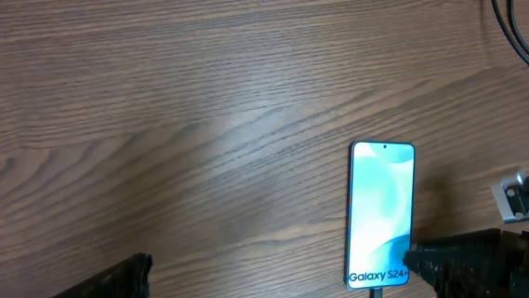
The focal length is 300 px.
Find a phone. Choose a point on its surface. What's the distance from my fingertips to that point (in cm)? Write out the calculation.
Where the fingertips would meet: pixel (295, 275), depth ≈ 9.5 cm
Phone: pixel (381, 159), depth ≈ 32.1 cm
Ahead = object depth - fingertip depth = 32.1 - 9.5 = 22.6 cm
Right of the fingertips ≈ 8.9 cm
Down from the fingertips ≈ -4.3 cm
Straight-line distance = √(ahead² + right² + down²) = √(22.6² + 8.9² + (-4.3)²) = 24.7 cm
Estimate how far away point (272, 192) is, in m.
0.301
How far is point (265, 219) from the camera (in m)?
0.301
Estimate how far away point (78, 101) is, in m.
0.255
